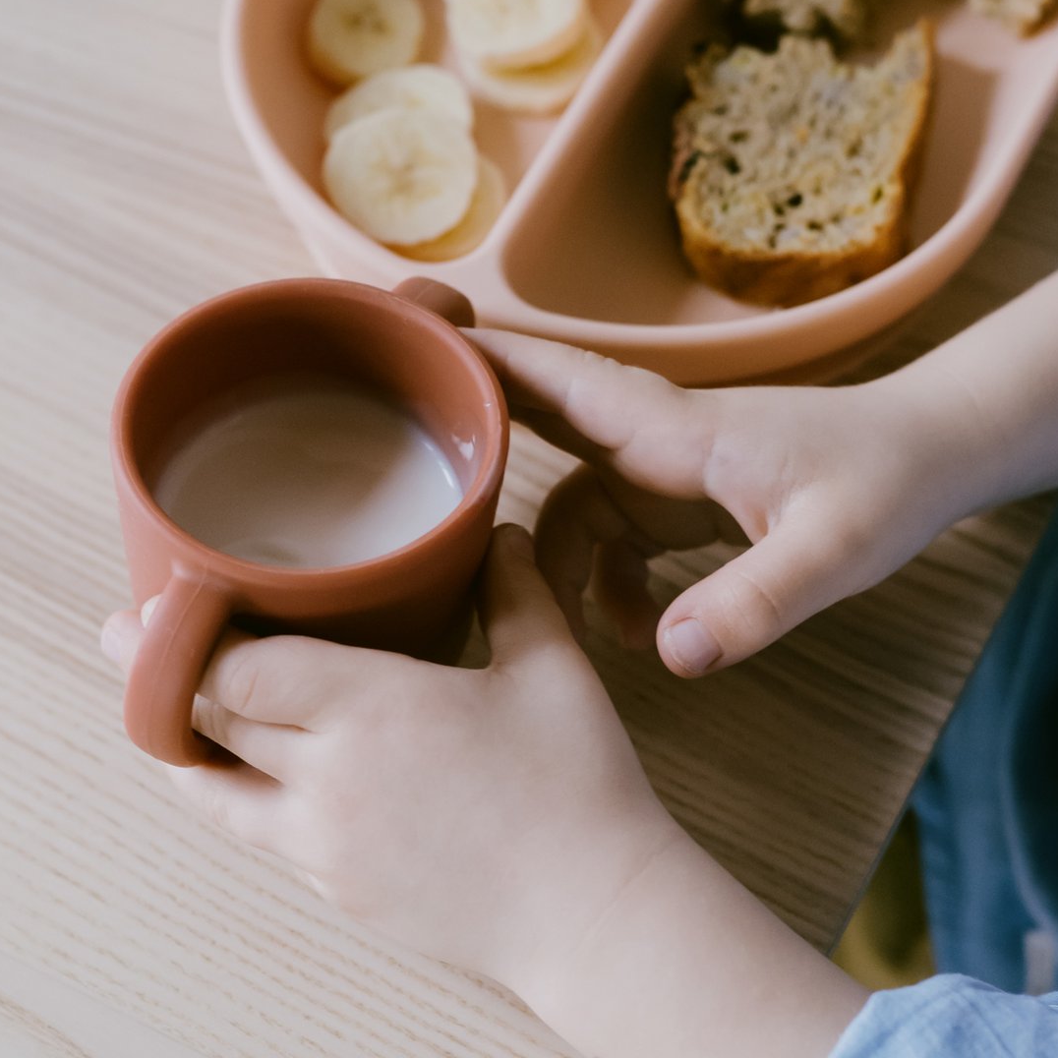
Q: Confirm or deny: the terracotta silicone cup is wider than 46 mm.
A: yes
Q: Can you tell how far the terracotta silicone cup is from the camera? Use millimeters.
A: 303 mm
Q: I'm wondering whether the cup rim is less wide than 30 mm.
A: no
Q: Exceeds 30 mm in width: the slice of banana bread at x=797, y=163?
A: yes
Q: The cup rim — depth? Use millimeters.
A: 333 mm
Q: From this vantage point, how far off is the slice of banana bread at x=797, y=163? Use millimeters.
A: 452 mm
